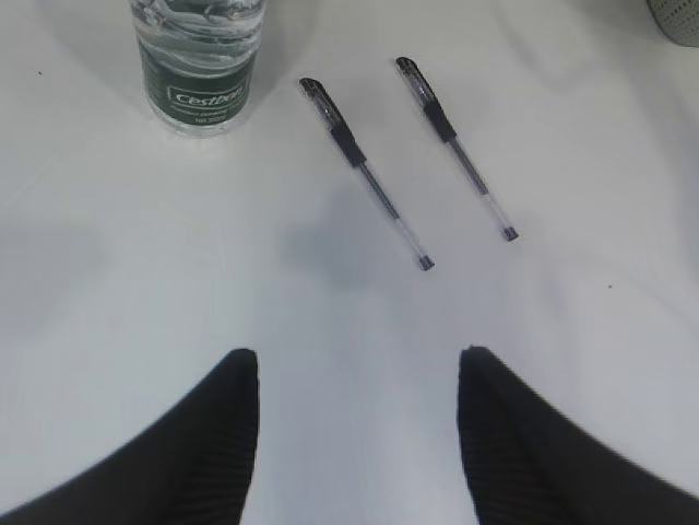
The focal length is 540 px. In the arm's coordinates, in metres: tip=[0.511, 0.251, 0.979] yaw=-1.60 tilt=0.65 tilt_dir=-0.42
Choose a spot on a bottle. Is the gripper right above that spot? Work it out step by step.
Bottle: pixel (198, 44)
Where the gripper would land: (255, 376)
Gap right in the picture ≈ -0.043 m
Gap up in the picture ≈ 0.145 m
Picture right, in the arm's axes = (cos(yaw), sin(yaw)) = (cos(-1.60), sin(-1.60)) = (-0.029, -1.000)
Picture up, in the arm's axes = (-sin(yaw), cos(yaw)) = (1.000, -0.029)
Move = gap right * picture right + gap up * picture up = -0.043 * (-0.029, -1.000) + 0.145 * (1.000, -0.029) = (0.146, 0.039) m
Target = tip + move = (0.511, 0.251) + (0.146, 0.039) = (0.657, 0.290) m
Length of the move = sqrt(0.146^2 + 0.039^2) = 0.151 m
Lined up (within 0.02 m)? 0.151 >= 0.02, so no
